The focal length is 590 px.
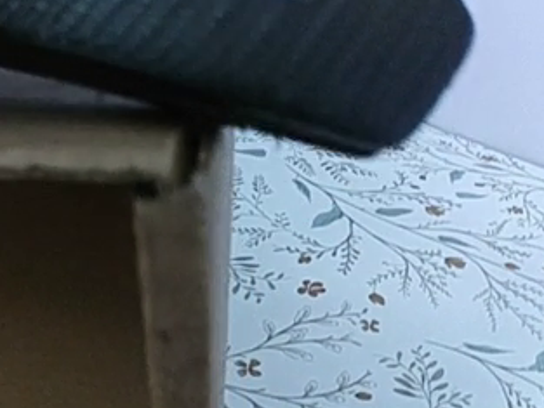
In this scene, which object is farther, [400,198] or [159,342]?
[400,198]

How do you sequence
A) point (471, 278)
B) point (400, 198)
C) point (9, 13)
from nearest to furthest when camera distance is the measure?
point (9, 13) < point (471, 278) < point (400, 198)

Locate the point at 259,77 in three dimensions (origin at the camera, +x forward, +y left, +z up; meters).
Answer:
(0.046, 0.001, 0.010)

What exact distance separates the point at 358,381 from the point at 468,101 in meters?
0.40

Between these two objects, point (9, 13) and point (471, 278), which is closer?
point (9, 13)

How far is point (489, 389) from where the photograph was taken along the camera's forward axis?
0.28 meters

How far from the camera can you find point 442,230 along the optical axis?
1.394 ft

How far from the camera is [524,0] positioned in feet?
1.69

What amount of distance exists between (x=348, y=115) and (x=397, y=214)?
401 mm

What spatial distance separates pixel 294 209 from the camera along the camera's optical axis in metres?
0.44

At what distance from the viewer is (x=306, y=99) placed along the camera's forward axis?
4.8 centimetres

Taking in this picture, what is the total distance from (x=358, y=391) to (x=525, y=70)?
0.40m

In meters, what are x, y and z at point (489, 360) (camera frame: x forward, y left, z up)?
(0.297, -0.117, -0.084)

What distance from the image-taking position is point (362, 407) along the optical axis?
10.46 inches

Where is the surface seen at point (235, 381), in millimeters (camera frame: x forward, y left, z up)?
(277, 17, -85)

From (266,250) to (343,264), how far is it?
0.05 meters

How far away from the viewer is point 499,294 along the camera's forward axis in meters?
0.35

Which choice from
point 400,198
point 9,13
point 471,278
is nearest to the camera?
point 9,13

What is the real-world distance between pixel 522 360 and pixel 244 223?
0.21 metres

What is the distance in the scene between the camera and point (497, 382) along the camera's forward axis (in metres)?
0.28

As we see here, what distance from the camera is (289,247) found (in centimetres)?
39.1
